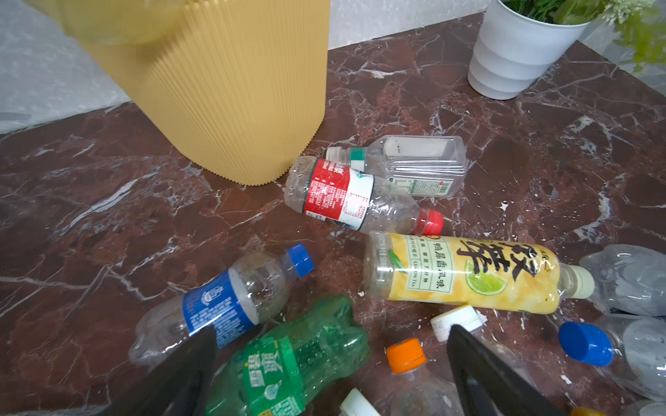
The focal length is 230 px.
Looking from the camera, where would a wedge on the blue-capped bottle near (246, 295) stop it from drifting sideways into the white cap near (463, 315), left or right? right
If a finger tracing straight across the picture must touch the blue-capped bottle near (246, 295) before the white cap near (463, 315), does it start from the left or right? left
